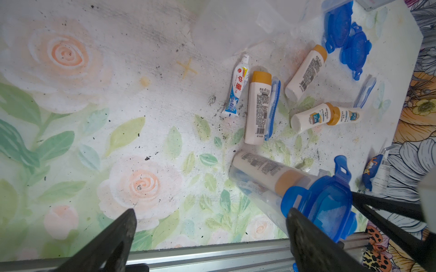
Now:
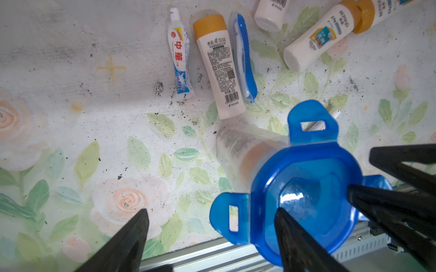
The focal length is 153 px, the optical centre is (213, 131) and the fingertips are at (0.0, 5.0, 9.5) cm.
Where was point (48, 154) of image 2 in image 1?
[94, 110]
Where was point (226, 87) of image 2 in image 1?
[260, 122]
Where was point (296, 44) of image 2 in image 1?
[302, 115]
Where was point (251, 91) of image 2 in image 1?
[269, 132]
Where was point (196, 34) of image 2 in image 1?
[253, 78]
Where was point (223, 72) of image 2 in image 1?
[262, 112]
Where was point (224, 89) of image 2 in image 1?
[259, 123]
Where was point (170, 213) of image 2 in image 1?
[173, 209]
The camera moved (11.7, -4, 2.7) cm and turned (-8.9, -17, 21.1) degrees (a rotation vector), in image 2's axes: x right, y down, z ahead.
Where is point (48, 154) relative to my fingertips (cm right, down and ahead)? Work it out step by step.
Match in image 1: (94, 110)
Lens distortion: small
With the camera's turn undone = (94, 110) rotated by (8.9, 17, -21.1) degrees = (150, 122)
Shift in x = 150 - 48 = 102 px
Pixels from centre = 150 - 213 = -63 px
Depth = (focal length × move right - pixels from centre × move ahead) / shift = (153 × 11.7 - (-63) × 2.7) / 102 = (1790.1 - (-170.1)) / 102 = 1960.2 / 102 = 19.2 cm
Right of the camera ≈ -20.7 cm
Down from the camera ≈ 2.7 cm
From the fingertips = (right, down, depth) - fingertips = (-20.7, 2.7, 19.2) - (0.0, 5.0, 9.5) = (-20.7, -2.3, 9.7) cm
Is that point where the fingertips would close? no
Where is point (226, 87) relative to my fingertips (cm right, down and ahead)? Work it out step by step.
Match in image 1: (260, 122)
Lens distortion: small
With the camera's turn undone = (260, 122) rotated by (8.9, 17, -21.1) degrees = (305, 66)
Shift in x = 305 - 226 = 79 px
Pixels from centre = 305 - 213 = 92 px
Depth = (focal length × move right - pixels from centre × move ahead) / shift = (153 × 11.7 - 92 × 2.7) / 79 = (1790.1 - 248.4) / 79 = 1541.7 / 79 = 19.5 cm
Right of the camera ≈ 1.7 cm
Down from the camera ≈ -5.3 cm
From the fingertips = (right, down, depth) - fingertips = (1.7, -5.3, 19.5) - (0.0, 5.0, 9.5) = (1.7, -10.3, 10.0) cm
Is that point where the fingertips would close? no
